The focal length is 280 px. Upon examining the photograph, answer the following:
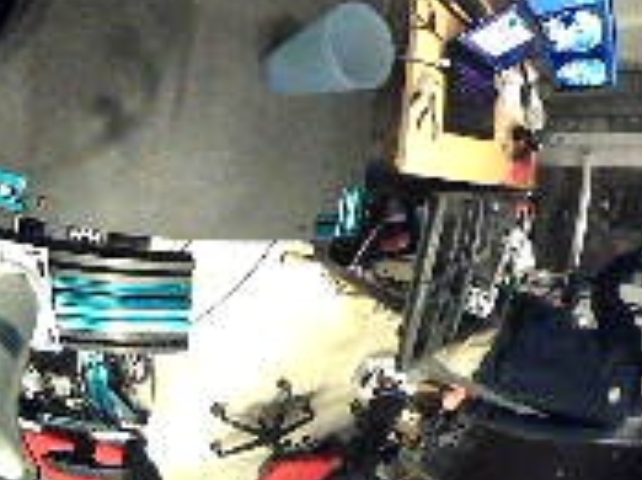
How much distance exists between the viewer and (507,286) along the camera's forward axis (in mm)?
1090

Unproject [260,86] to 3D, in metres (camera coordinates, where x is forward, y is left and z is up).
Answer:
(0.343, 0.086, 0.206)

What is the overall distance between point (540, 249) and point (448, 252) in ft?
3.64

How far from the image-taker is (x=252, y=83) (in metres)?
0.34

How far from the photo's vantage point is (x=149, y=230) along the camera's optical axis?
0.33 meters

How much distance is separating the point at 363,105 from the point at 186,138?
1.025ft

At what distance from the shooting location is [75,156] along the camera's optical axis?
9.98 inches

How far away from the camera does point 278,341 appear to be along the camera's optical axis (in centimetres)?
159.6

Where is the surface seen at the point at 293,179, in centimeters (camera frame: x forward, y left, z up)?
(42.2, 4.1, 8.9)

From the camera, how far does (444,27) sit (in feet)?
1.79

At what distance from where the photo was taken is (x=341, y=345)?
191.3 centimetres

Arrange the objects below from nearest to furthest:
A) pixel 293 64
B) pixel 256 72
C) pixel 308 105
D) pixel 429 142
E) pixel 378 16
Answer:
pixel 378 16, pixel 293 64, pixel 256 72, pixel 308 105, pixel 429 142

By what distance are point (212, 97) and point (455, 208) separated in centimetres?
59.9

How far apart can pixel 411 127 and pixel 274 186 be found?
34.0 centimetres

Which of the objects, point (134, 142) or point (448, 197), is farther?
point (448, 197)

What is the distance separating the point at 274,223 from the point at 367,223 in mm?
1017

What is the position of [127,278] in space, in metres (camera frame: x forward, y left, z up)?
(0.425, 0.308, -0.091)

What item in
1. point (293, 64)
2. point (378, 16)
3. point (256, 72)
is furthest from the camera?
point (256, 72)

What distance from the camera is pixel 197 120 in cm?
31.6

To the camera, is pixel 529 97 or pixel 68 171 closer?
pixel 68 171

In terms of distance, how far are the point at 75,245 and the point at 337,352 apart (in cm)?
176.0

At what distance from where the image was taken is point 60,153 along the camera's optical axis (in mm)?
242

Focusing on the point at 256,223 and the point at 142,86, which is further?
the point at 256,223
